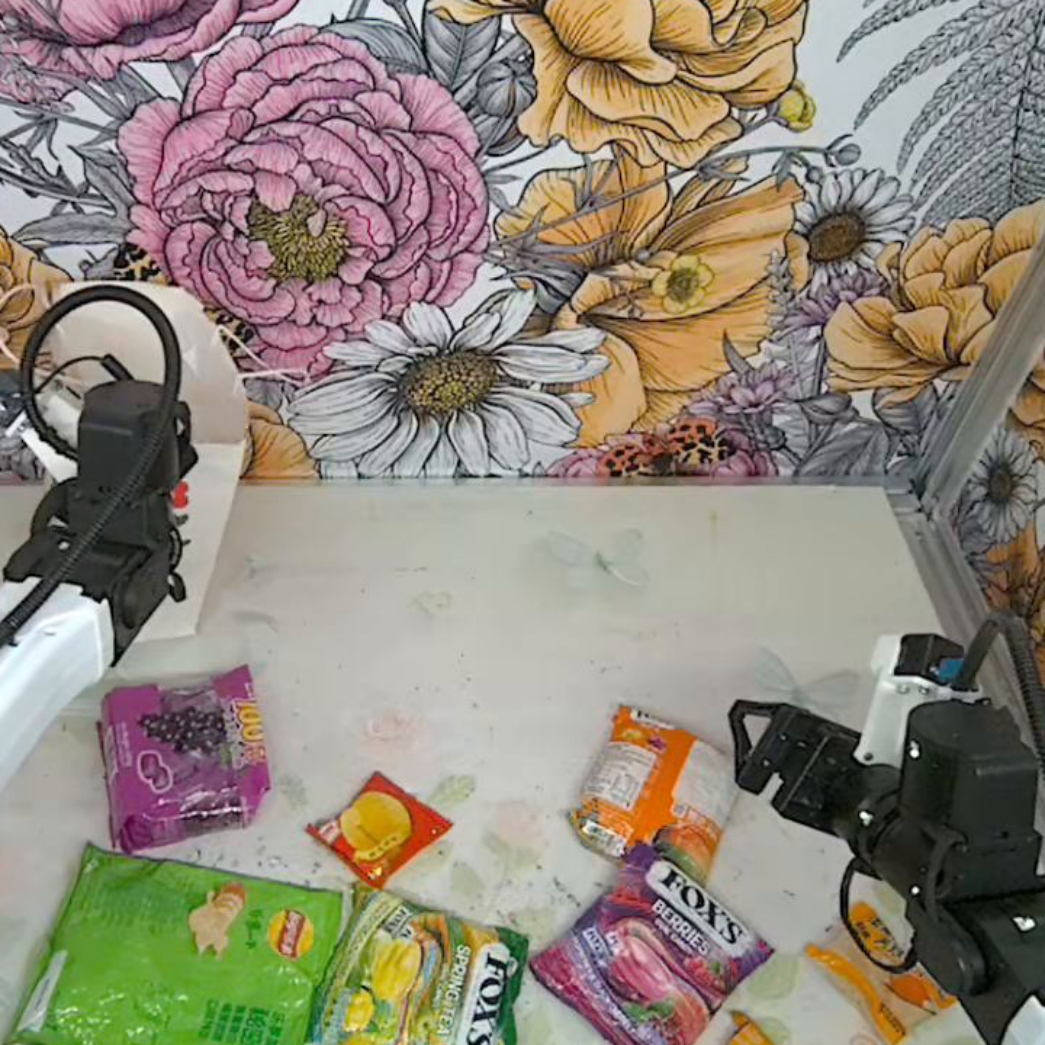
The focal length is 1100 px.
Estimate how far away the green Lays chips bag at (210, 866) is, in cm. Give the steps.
Actual span ~ 23.2 cm
Edge pixels: (74, 842), (346, 890)
Apparent span = sqrt((346 - 74)**2 + (890 - 842)**2) = 276 px
Distance from the camera = focal length * actual span / apparent span = 1100 * 23.2 / 276 = 92.5 cm
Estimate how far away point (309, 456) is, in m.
1.241
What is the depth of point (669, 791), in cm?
94.7
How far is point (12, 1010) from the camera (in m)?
0.850
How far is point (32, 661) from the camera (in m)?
0.575
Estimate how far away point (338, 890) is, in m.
0.928
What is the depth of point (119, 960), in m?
0.869
